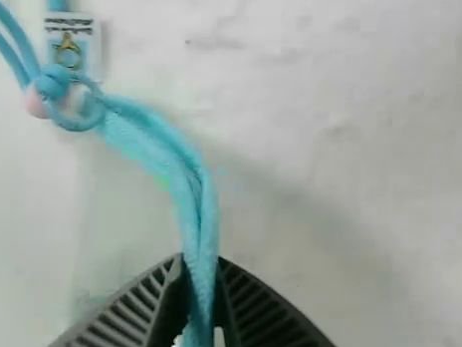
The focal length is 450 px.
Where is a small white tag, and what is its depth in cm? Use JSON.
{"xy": [72, 33], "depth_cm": 21.1}
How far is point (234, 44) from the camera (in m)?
0.18
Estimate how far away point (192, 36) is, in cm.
18.9
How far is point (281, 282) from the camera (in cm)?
20.4
